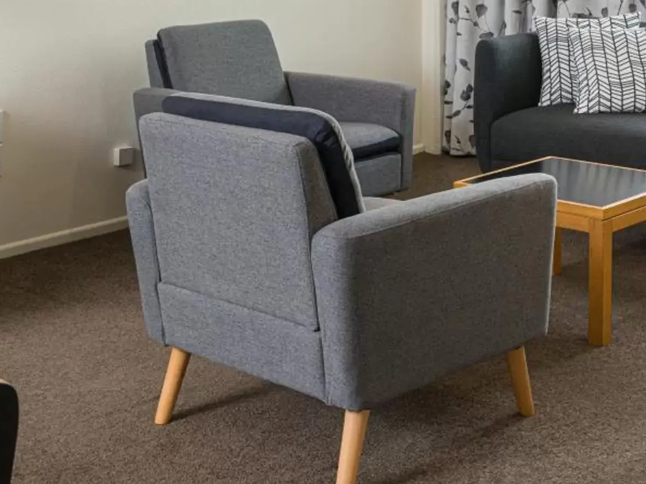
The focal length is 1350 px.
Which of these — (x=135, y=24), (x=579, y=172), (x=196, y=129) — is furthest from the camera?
(x=135, y=24)

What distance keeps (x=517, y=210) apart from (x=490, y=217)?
11cm

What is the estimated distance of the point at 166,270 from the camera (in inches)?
134

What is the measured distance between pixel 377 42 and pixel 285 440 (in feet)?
12.2

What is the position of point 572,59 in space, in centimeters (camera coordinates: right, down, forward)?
(107, -78, 572)

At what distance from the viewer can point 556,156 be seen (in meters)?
5.41

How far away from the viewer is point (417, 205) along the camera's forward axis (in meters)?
3.10

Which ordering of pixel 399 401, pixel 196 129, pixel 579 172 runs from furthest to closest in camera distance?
pixel 579 172 → pixel 399 401 → pixel 196 129

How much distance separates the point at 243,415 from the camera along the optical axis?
3.61 m

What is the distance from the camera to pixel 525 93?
581 cm

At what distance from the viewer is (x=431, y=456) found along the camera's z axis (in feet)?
11.0

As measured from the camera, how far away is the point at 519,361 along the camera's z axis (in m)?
3.53

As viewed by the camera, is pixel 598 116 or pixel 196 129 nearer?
pixel 196 129

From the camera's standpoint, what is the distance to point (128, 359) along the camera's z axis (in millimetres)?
4068

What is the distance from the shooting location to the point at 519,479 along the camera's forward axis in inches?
126

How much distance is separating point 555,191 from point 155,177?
1.00 meters

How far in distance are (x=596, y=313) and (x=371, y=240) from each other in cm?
141

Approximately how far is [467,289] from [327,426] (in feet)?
1.96

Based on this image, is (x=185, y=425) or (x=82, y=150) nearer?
(x=185, y=425)

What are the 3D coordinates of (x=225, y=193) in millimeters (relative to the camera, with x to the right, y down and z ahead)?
(-226, -115, 3136)

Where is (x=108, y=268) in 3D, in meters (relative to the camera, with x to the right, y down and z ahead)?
(-0.81, 0.10, 5.09)

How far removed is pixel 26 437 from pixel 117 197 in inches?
90.8

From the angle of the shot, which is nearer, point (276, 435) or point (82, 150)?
point (276, 435)
